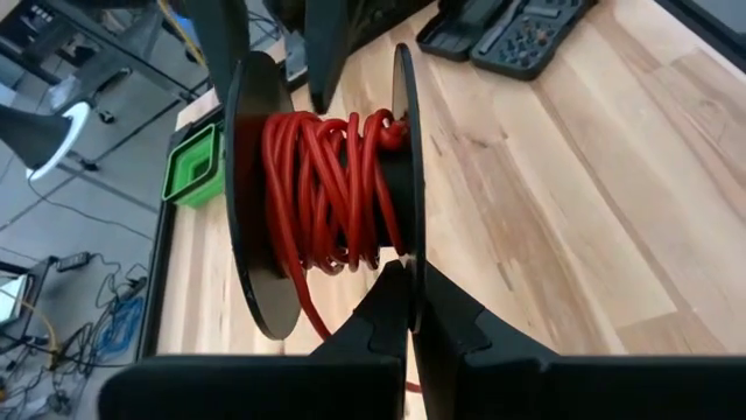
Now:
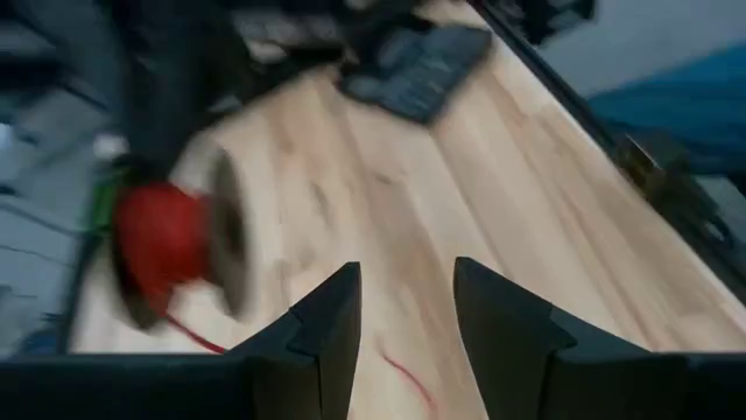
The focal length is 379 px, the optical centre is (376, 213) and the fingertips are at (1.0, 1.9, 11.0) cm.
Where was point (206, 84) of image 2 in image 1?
[348, 20]
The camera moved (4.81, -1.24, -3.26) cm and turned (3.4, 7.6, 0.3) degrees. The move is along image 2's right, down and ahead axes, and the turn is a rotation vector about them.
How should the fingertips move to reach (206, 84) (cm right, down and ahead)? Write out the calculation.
Same point in image 1: (348, 20)
Lens distortion: small
Corrected for the turn = (348, 20) rotated by (-3.4, -7.6, -0.3) degrees = (297, 45)
Shift in x = 297 − 206 = 91 px
Pixels from centre = 297 − 376 = -79 px
Depth = (focal length × move right − pixels from centre × move ahead) ÷ shift = (379 × 4.81 − (-79) × (-3.26)) ÷ 91 = (1822.99 − 257.54) ÷ 91 = 1565.45 ÷ 91 = 17.2 cm
Right of the camera = (x − centre x) × depth ÷ focal length = (206 − 376) × 17.2 ÷ 379 = -7.7 cm
Down from the camera = (y − centre y) × depth ÷ focal length = (84 − 213) × 17.2 ÷ 379 = -5.9 cm
Offset = (right, down, depth) − fingertips = (-7.7, -5.9, 17.2) − (1.0, 1.9, 11.0) = (-8.7, -7.8, 6.2) cm
Between the fingers? no
